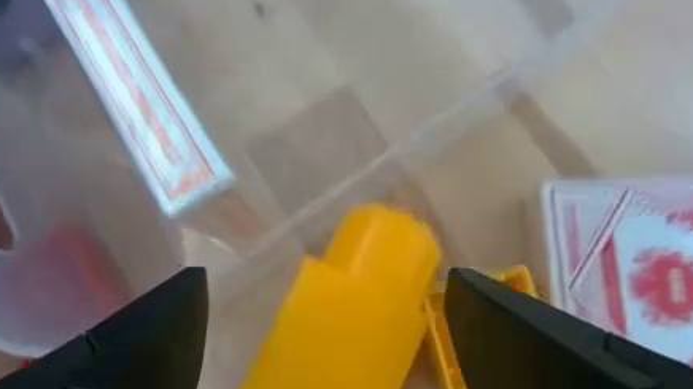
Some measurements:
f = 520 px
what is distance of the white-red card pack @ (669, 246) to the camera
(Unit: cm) 14.8
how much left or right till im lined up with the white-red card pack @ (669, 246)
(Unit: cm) right by 10.1
